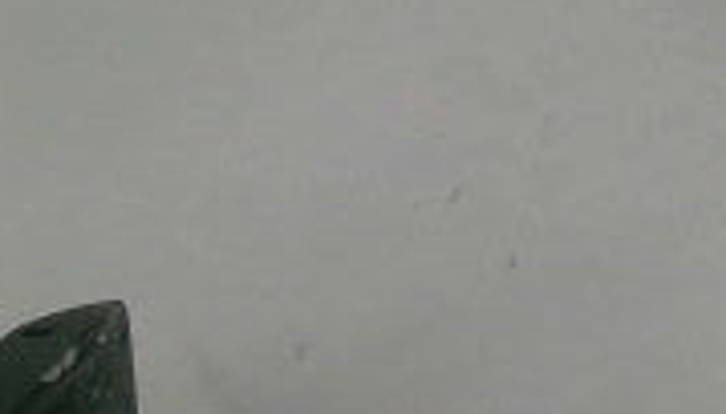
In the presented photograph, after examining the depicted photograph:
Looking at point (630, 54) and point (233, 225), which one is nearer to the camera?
point (233, 225)

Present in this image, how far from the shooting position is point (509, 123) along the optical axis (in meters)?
0.219

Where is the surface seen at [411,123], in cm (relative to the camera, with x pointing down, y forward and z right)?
(-2.0, 21.8, 1.2)

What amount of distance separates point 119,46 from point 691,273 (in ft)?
0.494

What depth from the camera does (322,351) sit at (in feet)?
0.580

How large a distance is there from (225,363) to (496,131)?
89mm

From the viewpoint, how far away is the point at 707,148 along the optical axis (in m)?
0.217

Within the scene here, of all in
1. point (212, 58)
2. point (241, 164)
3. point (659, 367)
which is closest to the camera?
point (659, 367)

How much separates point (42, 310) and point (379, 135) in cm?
8.6

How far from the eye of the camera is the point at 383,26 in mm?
239

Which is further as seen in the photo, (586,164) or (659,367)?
(586,164)

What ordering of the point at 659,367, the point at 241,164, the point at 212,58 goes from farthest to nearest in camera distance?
the point at 212,58 → the point at 241,164 → the point at 659,367

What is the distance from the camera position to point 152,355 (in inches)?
6.88

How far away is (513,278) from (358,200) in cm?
3.9

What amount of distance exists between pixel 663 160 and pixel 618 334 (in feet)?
0.175

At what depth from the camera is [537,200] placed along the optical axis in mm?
204

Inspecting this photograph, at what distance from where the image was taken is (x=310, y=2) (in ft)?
0.802

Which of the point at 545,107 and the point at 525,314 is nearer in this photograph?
the point at 525,314

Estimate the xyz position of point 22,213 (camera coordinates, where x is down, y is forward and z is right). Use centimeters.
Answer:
(0.2, 19.6, -7.5)

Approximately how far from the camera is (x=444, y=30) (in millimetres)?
240

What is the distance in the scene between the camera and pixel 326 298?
185 millimetres

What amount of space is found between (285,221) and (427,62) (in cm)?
6.3

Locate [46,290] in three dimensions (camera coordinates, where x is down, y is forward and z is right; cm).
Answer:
(1.8, 18.4, -6.5)
